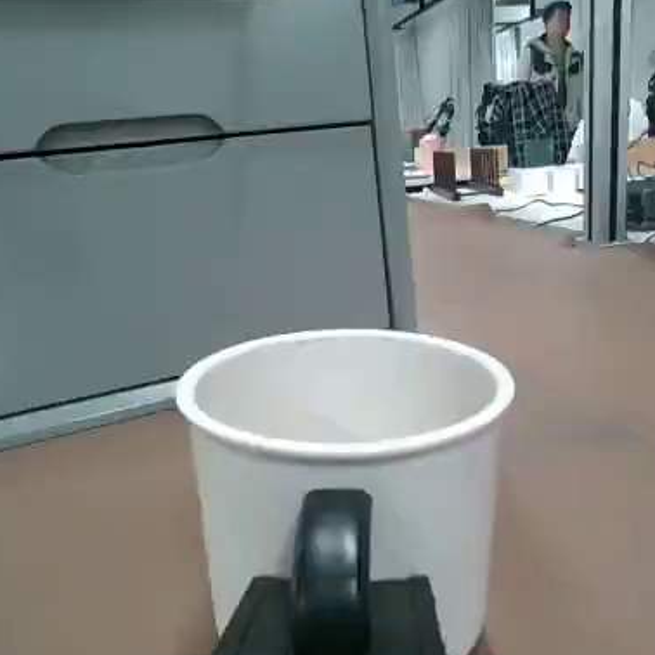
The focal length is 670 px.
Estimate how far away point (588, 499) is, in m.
0.288
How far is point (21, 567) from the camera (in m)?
0.281
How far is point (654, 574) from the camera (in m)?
0.236
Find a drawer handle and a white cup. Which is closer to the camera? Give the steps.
Drawer handle: at (148, 141), depth ≈ 39.8 cm
White cup: at (383, 413), depth ≈ 23.7 cm
Comparison: 23.7 < 39.8
Closer to the camera: white cup
